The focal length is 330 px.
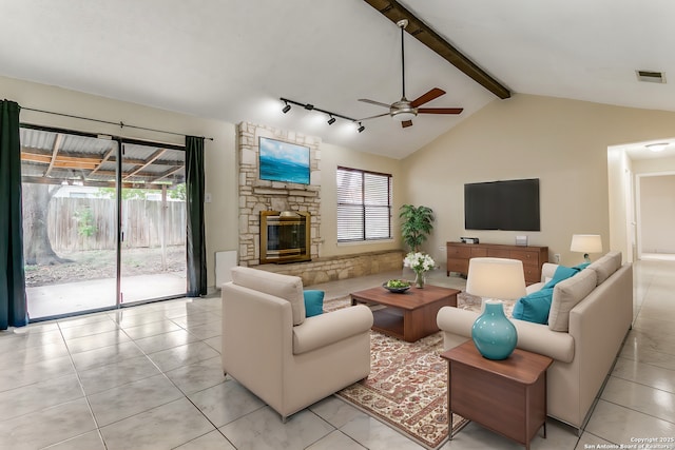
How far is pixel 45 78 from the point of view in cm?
400

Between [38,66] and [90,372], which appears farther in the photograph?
[38,66]

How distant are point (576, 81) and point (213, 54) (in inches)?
204

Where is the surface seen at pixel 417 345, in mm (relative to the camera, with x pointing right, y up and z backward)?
(821, -1240, -3369)

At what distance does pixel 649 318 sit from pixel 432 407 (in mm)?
3804

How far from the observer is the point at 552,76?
16.4 ft

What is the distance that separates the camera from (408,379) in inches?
103

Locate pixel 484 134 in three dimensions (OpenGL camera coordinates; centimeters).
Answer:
(318, 196, -707)

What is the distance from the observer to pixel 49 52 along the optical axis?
365 cm

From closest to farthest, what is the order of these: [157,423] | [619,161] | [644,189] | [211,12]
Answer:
[157,423] < [211,12] < [619,161] < [644,189]

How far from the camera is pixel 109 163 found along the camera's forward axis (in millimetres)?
4691

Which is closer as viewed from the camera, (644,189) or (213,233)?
(213,233)

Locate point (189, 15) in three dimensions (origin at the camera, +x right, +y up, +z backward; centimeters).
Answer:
(-160, 226, -353)

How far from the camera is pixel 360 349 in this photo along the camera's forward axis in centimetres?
250

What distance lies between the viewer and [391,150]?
26.6 feet

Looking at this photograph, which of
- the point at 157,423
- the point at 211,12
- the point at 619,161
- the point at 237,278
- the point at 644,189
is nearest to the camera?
the point at 157,423

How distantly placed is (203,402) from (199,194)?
3606 millimetres

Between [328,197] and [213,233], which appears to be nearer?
[213,233]

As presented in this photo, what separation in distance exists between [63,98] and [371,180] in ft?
19.4

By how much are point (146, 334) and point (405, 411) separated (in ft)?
9.93

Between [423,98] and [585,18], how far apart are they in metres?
1.78

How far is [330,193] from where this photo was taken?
7199 millimetres

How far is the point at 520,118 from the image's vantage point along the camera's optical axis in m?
6.52
